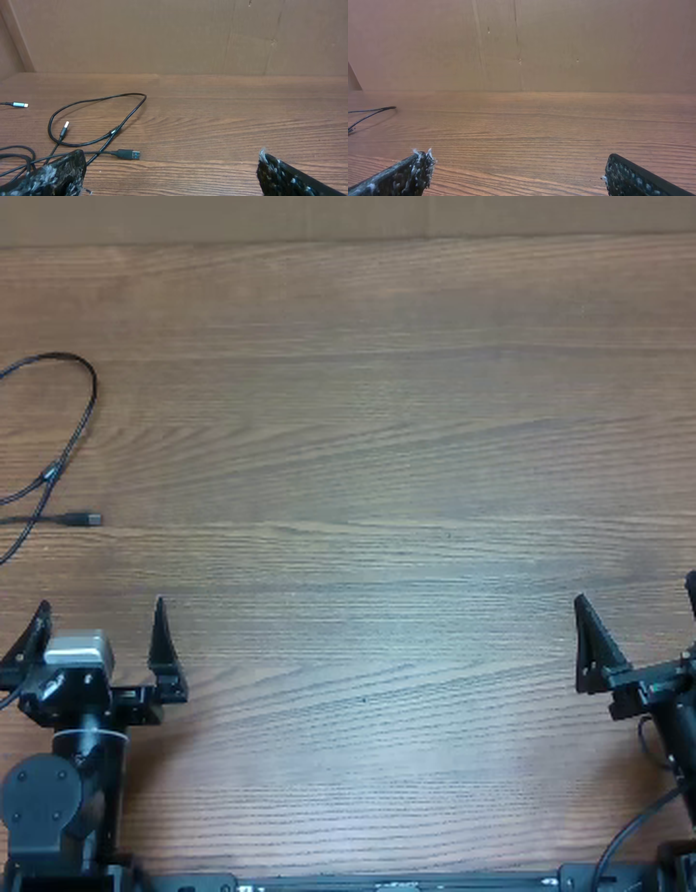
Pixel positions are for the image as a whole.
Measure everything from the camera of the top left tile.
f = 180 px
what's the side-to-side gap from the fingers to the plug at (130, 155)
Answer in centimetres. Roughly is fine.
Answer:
left 7
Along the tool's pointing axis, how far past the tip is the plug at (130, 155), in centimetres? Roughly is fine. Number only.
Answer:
16
